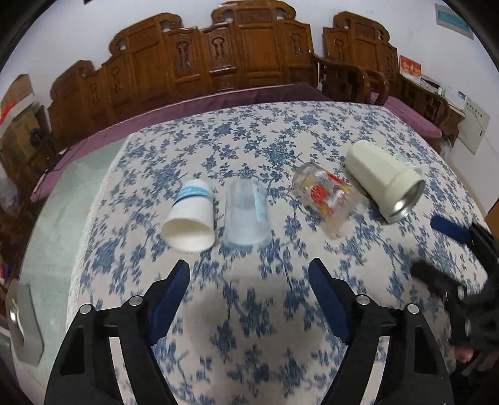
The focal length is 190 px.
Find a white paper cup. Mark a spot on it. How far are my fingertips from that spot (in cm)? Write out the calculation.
Where the fingertips would meet: pixel (248, 261), depth ≈ 13.1 cm
White paper cup: pixel (187, 228), depth ≈ 23.0 cm
Ahead = object depth − fingertip depth = 23.0 − 13.1 = 9.9 cm
Right of the fingertips ≈ -7.6 cm
Down from the fingertips ≈ -1.4 cm
Total distance = √(ahead² + right² + down²) = √(9.9² + (-7.6)² + (-1.4)²) = 12.6 cm
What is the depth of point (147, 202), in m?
0.320
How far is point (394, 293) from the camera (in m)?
0.185
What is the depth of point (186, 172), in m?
0.360
